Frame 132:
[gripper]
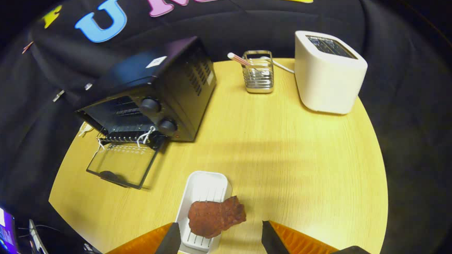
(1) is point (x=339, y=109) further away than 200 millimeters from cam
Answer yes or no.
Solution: Yes
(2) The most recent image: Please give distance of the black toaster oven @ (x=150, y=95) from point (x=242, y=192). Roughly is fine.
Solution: About 250 millimeters
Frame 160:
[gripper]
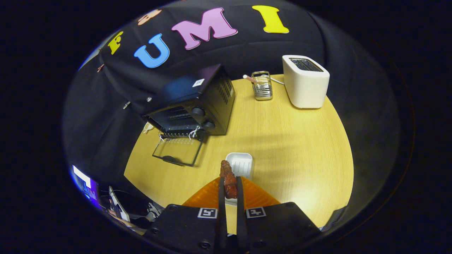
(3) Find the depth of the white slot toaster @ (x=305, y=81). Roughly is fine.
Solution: About 238 millimeters
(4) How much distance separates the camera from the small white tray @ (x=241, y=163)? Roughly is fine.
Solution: About 305 millimeters
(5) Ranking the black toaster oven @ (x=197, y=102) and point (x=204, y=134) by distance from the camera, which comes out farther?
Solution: Point (x=204, y=134)
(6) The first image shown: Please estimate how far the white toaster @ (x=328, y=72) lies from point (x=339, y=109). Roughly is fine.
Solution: About 117 millimeters
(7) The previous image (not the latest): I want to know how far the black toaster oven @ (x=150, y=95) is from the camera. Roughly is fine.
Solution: About 265 millimeters
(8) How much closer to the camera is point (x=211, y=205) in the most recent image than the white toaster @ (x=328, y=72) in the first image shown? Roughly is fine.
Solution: 176 millimeters
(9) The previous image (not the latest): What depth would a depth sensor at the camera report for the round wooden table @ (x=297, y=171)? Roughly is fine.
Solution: About 280 millimeters
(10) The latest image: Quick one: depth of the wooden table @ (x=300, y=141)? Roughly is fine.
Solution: About 293 millimeters
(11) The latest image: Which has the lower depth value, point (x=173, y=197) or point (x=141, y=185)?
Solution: Point (x=173, y=197)
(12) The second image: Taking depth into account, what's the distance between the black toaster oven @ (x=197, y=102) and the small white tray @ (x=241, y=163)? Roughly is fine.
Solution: About 216 millimeters
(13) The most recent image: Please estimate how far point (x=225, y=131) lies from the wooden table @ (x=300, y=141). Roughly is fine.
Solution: About 243 millimeters
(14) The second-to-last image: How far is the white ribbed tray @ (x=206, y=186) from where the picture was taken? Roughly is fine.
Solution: About 286 millimeters
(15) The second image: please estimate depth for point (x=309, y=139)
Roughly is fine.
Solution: About 281 millimeters
